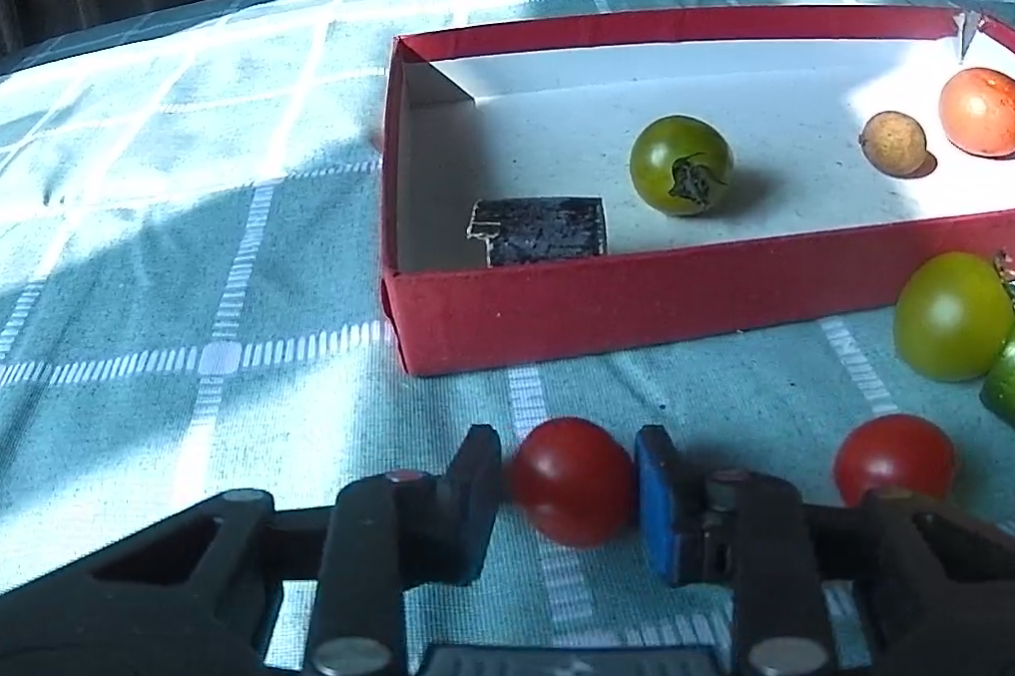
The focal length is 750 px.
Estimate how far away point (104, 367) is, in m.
0.195
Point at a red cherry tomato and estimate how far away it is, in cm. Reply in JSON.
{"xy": [572, 480], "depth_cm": 13.9}
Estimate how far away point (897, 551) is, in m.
0.077
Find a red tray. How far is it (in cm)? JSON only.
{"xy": [533, 107], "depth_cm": 32.6}
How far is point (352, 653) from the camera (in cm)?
6.1
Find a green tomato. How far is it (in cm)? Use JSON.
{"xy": [954, 309], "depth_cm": 17.4}
